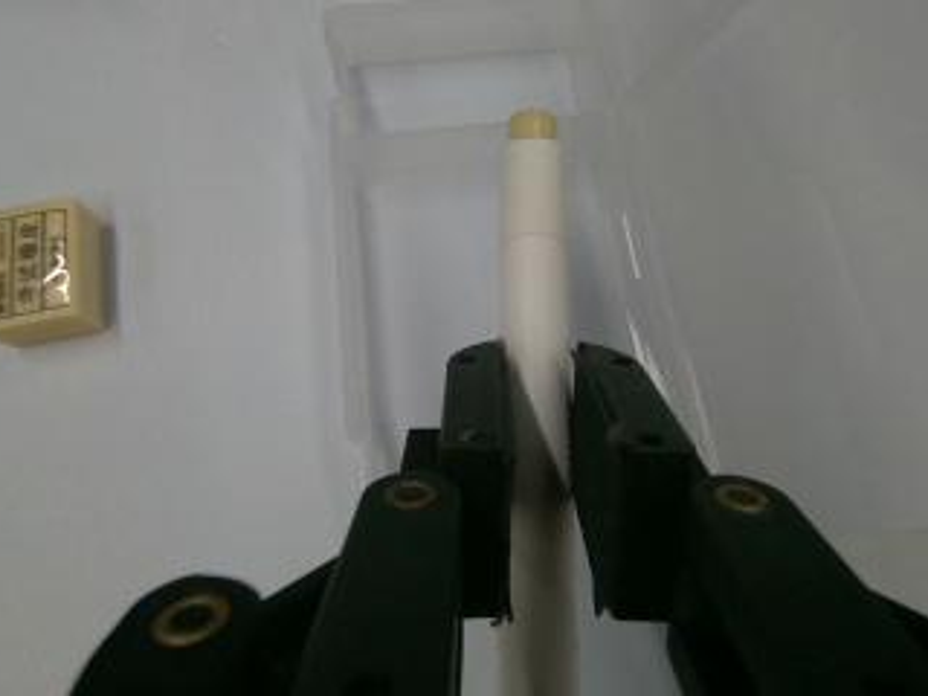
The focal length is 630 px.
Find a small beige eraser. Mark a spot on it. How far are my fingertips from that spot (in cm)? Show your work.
Where the fingertips would meet: at (524, 384), depth ≈ 11.2 cm
Small beige eraser: at (42, 236), depth ≈ 15.3 cm
Ahead = object depth - fingertip depth = 15.3 - 11.2 = 4.1 cm
Right of the fingertips ≈ -11.4 cm
Down from the fingertips ≈ -3.4 cm
Distance = √(ahead² + right² + down²) = √(4.1² + (-11.4)² + (-3.4)²) = 12.6 cm
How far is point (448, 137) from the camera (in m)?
0.18
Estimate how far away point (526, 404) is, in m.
0.09
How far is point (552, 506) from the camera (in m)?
0.09
